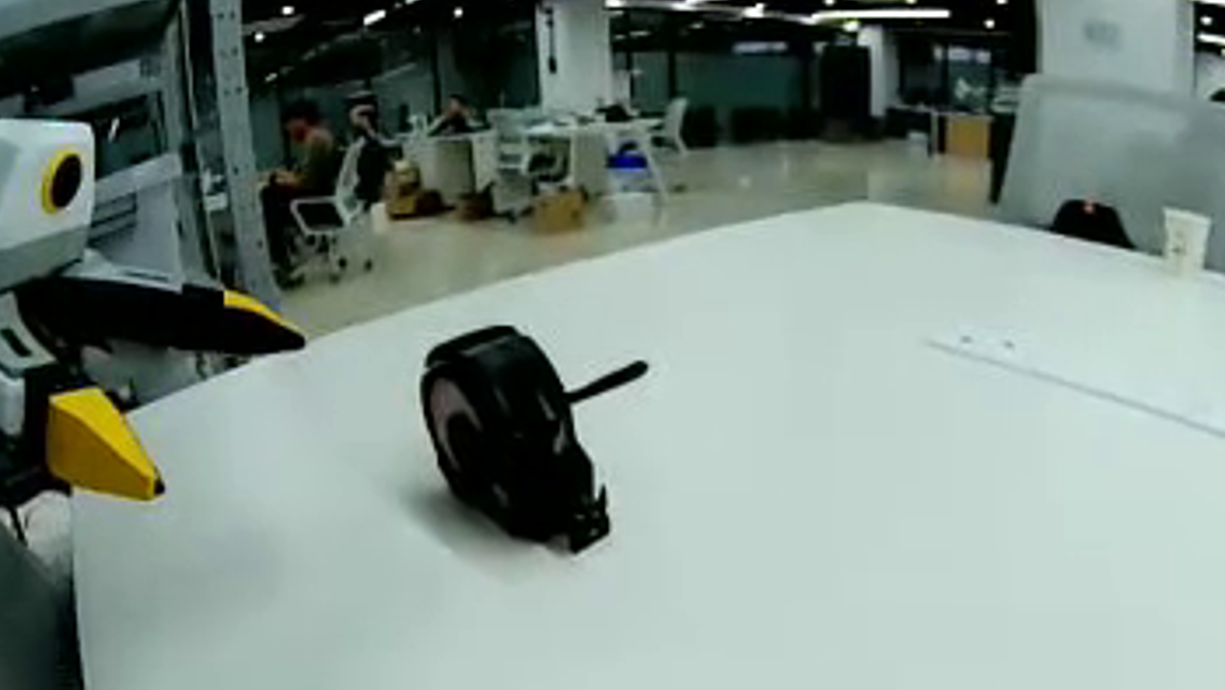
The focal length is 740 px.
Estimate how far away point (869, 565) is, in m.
0.303
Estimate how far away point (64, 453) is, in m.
0.168
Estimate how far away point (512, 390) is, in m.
0.313
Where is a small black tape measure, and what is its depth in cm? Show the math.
Location: (516, 436)
Edges: (498, 522), (539, 348)
Size in the image = √((539 − 498)² + (522 − 348)²) = 179 px
Real size ≈ 8.3 cm
Depth = focal length × real size ÷ size in the image = 740 × 8.3 ÷ 179 = 34.3 cm
